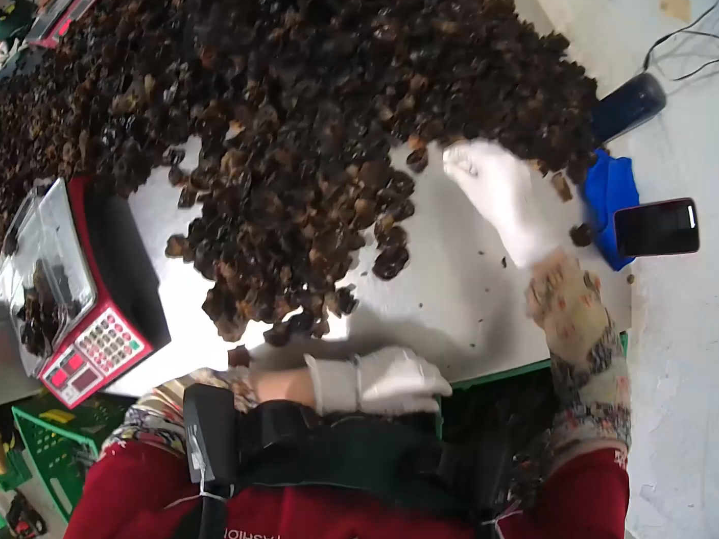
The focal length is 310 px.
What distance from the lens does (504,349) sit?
17.04 inches

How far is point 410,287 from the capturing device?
1.314 feet

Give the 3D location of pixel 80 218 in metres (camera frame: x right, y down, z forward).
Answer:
(-0.405, -0.073, 0.317)

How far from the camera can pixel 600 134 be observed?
36.8 cm

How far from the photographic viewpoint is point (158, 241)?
0.402 meters

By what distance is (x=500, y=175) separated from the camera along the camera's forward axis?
0.906 feet

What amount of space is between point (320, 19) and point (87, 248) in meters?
0.449

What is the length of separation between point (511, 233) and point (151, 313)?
483mm

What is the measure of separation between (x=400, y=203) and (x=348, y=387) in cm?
23.0

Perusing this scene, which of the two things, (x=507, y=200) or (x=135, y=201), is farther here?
(x=135, y=201)

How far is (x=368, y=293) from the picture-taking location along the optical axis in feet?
1.317

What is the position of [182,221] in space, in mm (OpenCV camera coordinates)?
(-264, -71, 410)

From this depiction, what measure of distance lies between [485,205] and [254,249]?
0.901ft

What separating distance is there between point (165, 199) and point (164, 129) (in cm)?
11.1

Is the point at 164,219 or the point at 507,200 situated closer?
the point at 507,200

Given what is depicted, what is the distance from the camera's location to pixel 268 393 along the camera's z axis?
27.1 centimetres

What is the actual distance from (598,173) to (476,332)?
31.9 centimetres

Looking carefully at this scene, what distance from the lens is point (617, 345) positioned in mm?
230

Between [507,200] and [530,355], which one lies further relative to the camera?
[530,355]

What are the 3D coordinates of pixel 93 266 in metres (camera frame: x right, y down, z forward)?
(-0.361, -0.002, 0.313)

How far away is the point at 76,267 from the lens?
296mm
